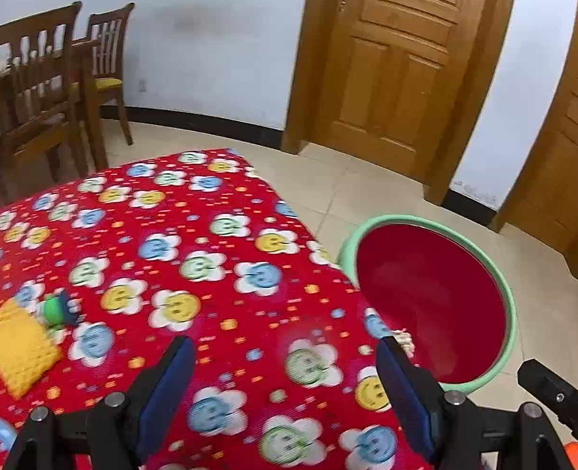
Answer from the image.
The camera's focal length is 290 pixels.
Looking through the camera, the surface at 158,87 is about 169.8 cm away.
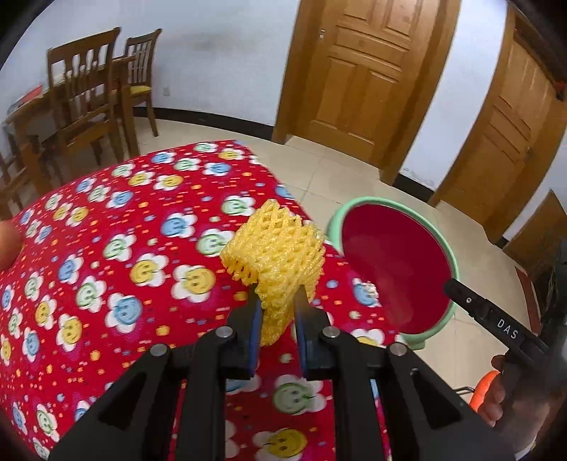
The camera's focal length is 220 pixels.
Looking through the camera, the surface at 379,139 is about 148.0 cm away.
